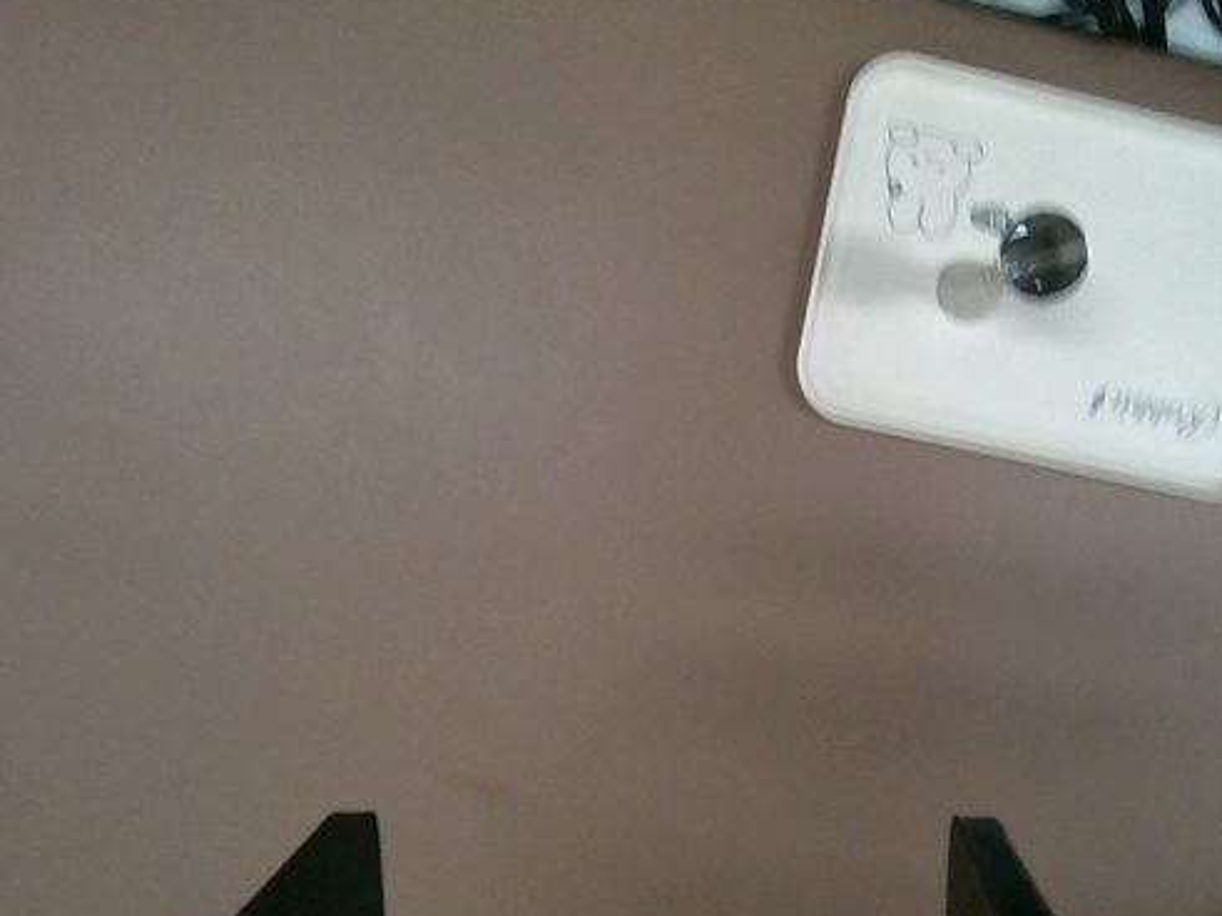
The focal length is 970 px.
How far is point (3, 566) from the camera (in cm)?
55.4
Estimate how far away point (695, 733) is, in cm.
59.9
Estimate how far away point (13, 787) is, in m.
0.563
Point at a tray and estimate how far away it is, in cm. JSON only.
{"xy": [1166, 439], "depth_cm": 61.1}
